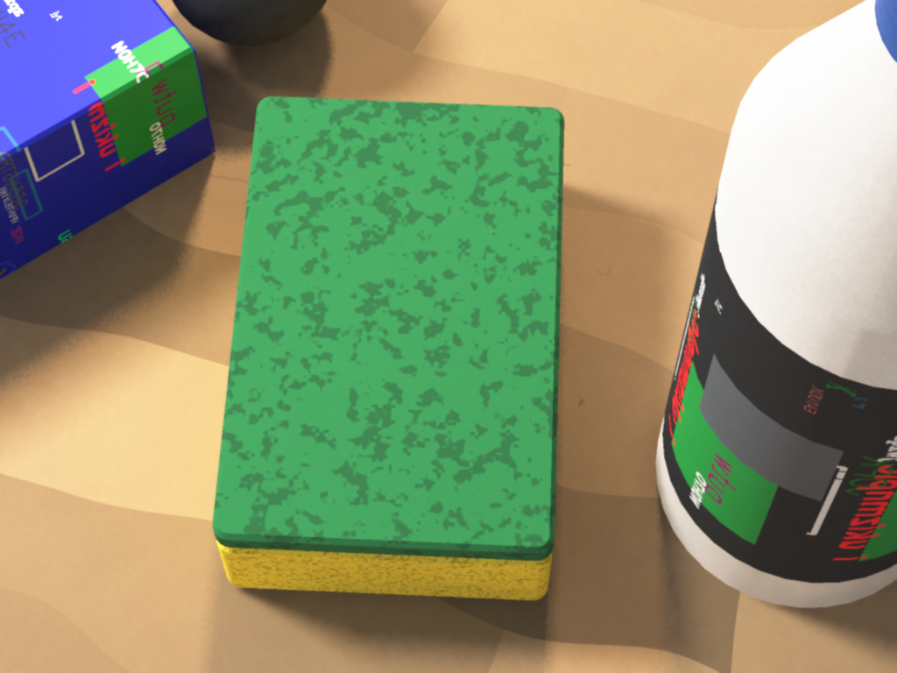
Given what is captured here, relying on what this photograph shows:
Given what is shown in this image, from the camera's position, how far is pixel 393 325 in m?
0.39

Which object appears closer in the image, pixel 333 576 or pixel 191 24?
pixel 333 576

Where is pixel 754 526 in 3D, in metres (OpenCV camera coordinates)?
(0.057, 0.035, 0.364)

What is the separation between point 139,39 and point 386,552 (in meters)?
0.12

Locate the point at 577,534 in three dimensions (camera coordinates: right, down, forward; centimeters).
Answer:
(2.6, 4.0, 39.9)

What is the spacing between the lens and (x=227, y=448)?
375 millimetres

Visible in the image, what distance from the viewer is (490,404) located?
379mm

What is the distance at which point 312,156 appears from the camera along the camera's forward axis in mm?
405

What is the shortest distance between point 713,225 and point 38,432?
163 millimetres

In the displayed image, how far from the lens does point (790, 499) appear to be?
0.35 metres

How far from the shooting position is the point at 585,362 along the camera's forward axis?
16.40 inches

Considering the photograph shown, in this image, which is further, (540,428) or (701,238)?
(701,238)

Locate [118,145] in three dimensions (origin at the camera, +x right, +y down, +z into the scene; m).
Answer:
(-0.069, -0.040, 0.413)

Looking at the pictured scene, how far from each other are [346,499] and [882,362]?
0.385 ft

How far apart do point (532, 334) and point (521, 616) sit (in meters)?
0.06

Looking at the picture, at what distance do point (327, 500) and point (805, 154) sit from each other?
0.13m

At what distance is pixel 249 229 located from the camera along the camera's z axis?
39.7 centimetres

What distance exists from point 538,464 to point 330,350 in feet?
0.15

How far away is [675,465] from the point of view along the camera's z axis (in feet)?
1.25

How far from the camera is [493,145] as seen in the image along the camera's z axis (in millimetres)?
406

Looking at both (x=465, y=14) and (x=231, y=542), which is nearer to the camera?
(x=231, y=542)
